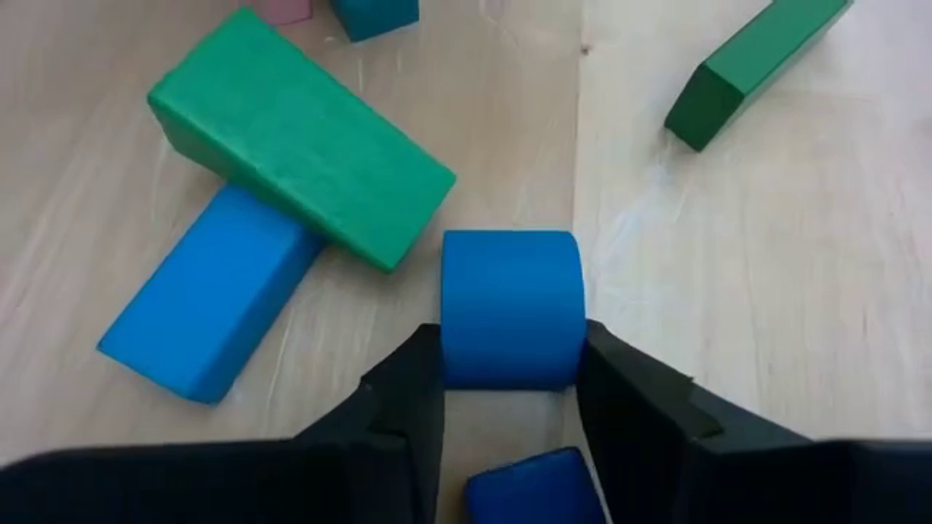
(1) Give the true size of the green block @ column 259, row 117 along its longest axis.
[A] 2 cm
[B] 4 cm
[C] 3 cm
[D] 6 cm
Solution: D
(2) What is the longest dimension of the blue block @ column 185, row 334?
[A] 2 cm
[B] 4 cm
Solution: B
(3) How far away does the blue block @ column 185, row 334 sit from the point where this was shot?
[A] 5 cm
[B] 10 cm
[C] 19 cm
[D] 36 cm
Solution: B
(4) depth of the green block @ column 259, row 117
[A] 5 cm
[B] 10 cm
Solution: B
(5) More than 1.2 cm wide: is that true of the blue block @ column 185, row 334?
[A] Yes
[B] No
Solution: A
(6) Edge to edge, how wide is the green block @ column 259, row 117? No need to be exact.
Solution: 3 cm.
